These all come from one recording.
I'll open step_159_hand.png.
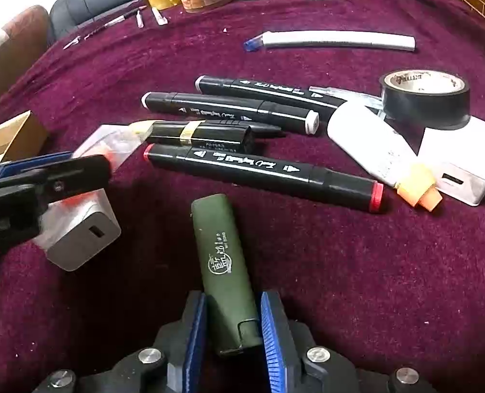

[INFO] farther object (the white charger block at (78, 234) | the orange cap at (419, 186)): white charger block
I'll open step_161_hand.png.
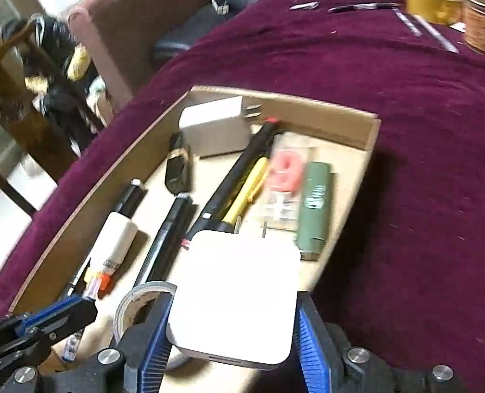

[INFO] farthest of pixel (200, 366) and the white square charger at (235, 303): pixel (200, 366)
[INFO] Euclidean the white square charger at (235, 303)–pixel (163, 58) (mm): 1379
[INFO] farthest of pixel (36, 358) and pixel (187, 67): pixel (187, 67)
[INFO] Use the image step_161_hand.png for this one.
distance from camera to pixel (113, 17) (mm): 1030
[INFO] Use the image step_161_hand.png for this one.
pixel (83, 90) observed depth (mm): 1473
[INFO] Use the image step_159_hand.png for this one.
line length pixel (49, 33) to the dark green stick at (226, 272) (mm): 1891
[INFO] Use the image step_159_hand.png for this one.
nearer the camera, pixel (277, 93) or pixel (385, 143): pixel (385, 143)
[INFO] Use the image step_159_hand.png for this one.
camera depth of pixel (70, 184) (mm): 123
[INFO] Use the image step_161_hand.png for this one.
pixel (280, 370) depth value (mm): 151
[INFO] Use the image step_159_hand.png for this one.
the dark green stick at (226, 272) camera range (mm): 124
